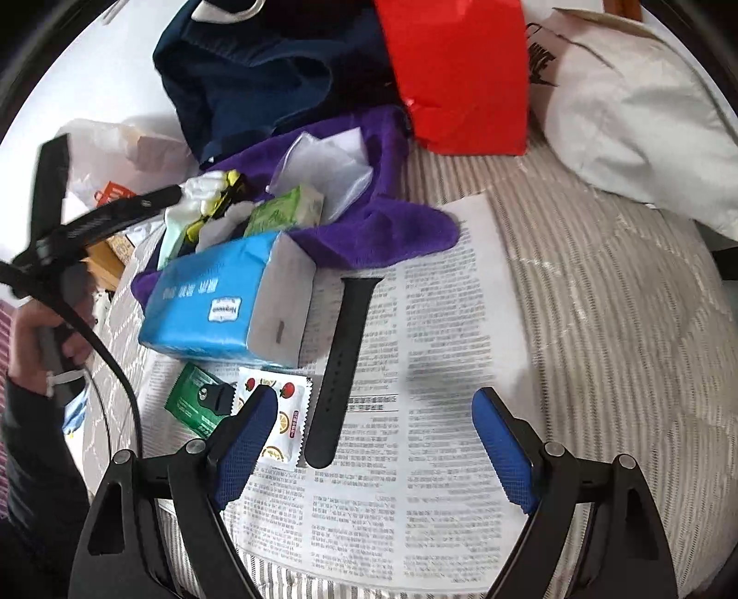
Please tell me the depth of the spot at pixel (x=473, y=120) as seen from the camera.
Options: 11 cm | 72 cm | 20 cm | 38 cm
20 cm

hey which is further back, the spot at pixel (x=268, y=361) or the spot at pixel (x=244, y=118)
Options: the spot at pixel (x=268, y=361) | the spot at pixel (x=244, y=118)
the spot at pixel (x=244, y=118)

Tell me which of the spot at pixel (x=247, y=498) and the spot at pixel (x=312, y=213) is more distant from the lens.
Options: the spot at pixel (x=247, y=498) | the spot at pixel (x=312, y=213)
the spot at pixel (x=312, y=213)

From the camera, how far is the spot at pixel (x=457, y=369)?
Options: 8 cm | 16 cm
16 cm

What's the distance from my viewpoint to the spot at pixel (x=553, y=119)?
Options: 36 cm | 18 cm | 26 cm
18 cm

